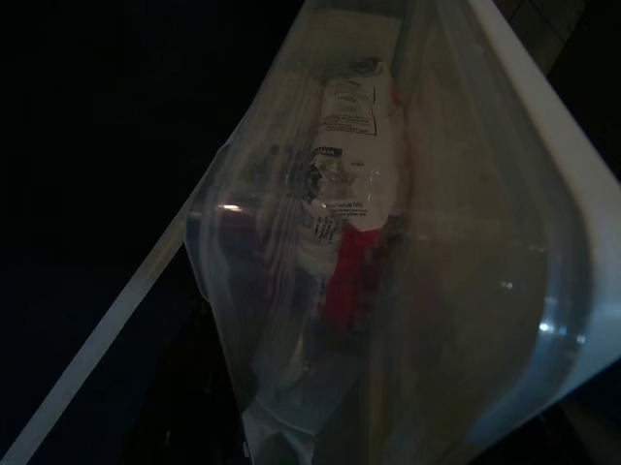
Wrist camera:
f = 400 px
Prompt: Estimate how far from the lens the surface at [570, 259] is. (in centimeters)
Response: The surface at [570, 259] has a depth from the camera of 9.9 cm.

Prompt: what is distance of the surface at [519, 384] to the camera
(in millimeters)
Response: The distance from the camera to the surface at [519, 384] is 105 mm.

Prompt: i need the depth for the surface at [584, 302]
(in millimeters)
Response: The surface at [584, 302] sits 95 mm from the camera.

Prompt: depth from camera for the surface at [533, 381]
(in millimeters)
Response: The camera sees the surface at [533, 381] at a depth of 103 mm.

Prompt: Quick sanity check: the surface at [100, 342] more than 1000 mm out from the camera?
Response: No

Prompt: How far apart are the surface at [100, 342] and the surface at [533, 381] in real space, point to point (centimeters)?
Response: Between the surface at [100, 342] and the surface at [533, 381], the distance is 61.3 cm.

